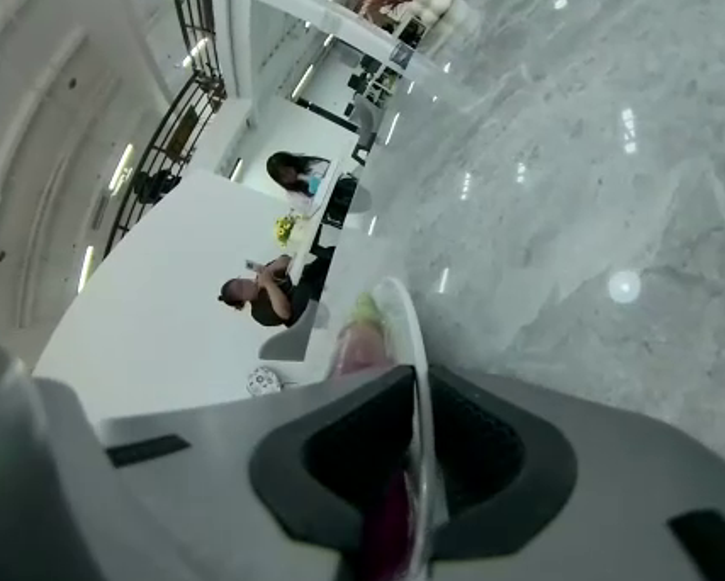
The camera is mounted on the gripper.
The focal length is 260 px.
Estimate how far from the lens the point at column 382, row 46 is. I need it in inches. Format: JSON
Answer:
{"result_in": 76}
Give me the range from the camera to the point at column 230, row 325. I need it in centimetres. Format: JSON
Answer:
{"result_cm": 283}
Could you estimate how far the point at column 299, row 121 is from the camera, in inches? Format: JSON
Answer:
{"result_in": 195}
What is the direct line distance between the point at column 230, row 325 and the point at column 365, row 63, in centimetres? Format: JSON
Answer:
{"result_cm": 607}
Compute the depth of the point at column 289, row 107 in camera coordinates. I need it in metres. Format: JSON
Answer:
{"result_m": 4.87}
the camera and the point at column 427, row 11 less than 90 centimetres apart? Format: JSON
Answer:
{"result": true}
